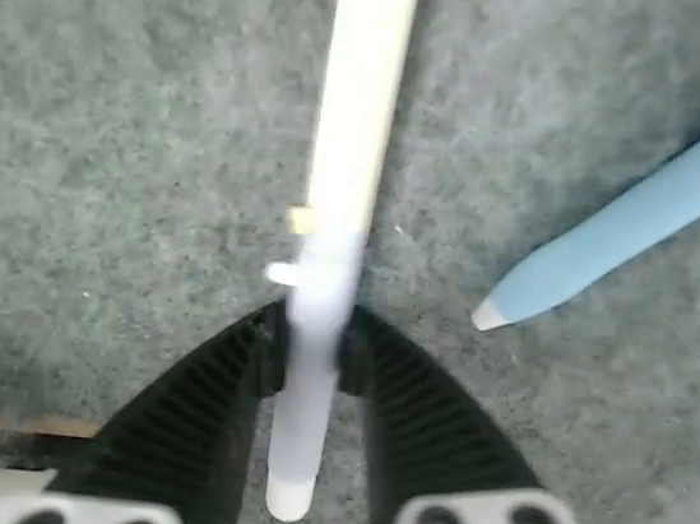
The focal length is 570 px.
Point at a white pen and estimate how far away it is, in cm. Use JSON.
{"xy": [358, 119], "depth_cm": 9.5}
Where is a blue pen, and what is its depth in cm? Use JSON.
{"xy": [633, 233], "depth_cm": 10.7}
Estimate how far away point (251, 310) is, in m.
0.122
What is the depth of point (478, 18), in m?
0.097
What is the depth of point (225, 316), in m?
0.123
